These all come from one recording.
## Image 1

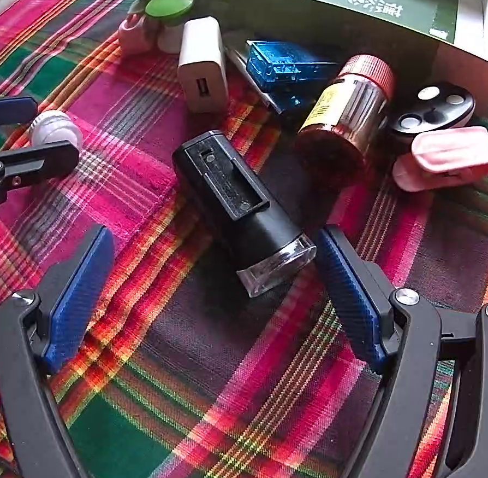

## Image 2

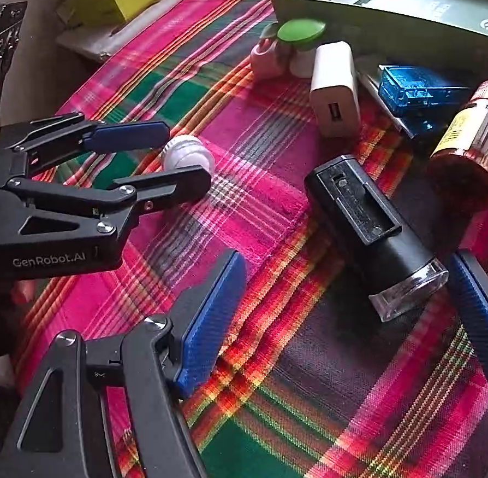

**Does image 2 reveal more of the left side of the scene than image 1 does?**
yes

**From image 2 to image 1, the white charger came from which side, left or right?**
right

